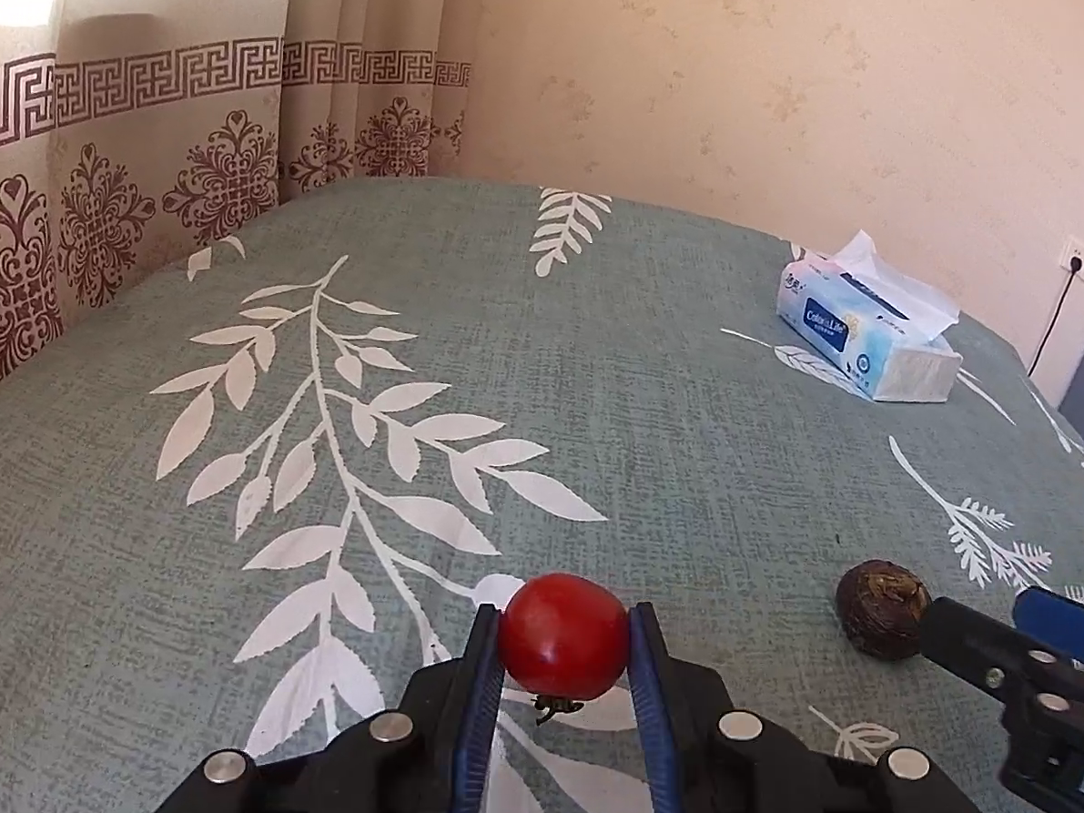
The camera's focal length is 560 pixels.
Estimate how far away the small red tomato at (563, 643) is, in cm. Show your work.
True size ≈ 2.6 cm
Opposite edges: (562, 700), (565, 572)
Size in pixels = √((565 - 562)² + (700 - 572)²) = 128 px
Depth = focal length × true size / size in pixels = 560 × 2.6 / 128 = 11.4 cm
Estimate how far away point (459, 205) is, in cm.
43.5
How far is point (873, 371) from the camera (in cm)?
31.1
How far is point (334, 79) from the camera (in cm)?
45.1
